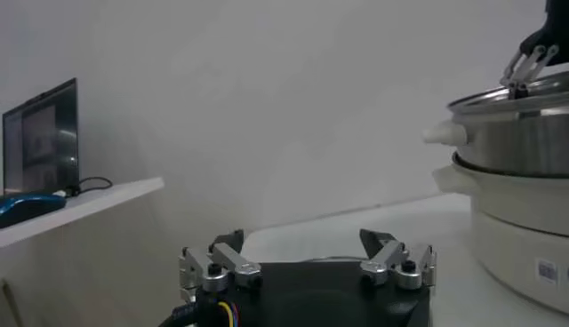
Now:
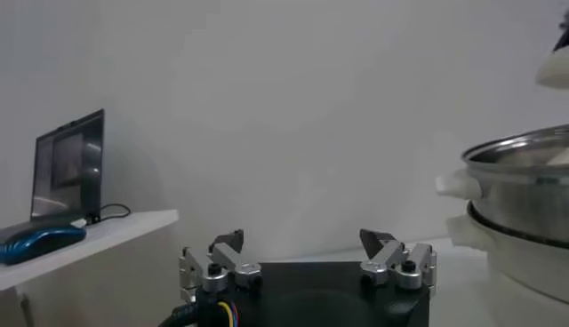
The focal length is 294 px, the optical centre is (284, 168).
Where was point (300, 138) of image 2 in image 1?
[285, 103]
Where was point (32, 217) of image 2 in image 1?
[5, 192]
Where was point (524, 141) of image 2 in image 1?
[506, 94]
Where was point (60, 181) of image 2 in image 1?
[33, 156]
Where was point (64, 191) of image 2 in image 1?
[38, 166]
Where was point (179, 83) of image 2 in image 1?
[155, 49]
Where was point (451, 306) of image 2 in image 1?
[435, 254]
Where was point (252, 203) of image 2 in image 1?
[237, 172]
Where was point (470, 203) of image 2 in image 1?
[455, 154]
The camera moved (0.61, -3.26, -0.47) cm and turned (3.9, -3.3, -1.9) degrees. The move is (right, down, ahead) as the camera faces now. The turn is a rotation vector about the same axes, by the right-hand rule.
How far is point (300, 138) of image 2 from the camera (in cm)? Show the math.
In image 1: (285, 103)
Lens distortion: small
Without the rotation = (285, 103) rotated by (-3.9, 3.3, 1.9) degrees = (304, 124)
Parallax in y = 124 - 138 = -14 px
Pixels from centre = 124 - 168 = -44 px
Depth = (focal length * move down - pixels from centre * move ahead) / parallax = (294 * (-3.26) - (-44) * (-0.47)) / (-14) = (-958.44 - 20.68) / (-14) = -979.12 / (-14) = 69.9 cm
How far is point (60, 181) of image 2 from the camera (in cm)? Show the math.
In image 1: (33, 156)
Lens distortion: small
Without the rotation = (33, 156) rotated by (-3.9, 3.3, 1.9) degrees = (61, 168)
Parallax in y = 168 - 181 = -13 px
Pixels from centre = 168 - 168 = 0 px
Depth = (focal length * move down - pixels from centre * move ahead) / parallax = (294 * (-3.26) - 0 * (-0.47)) / (-13) = (-958.44 - 0) / (-13) = -958.44 / (-13) = 73.7 cm
